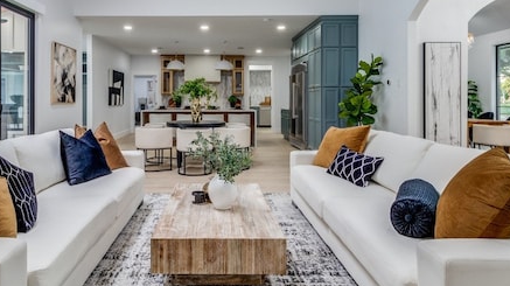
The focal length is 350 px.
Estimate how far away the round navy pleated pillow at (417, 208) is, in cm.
185.1
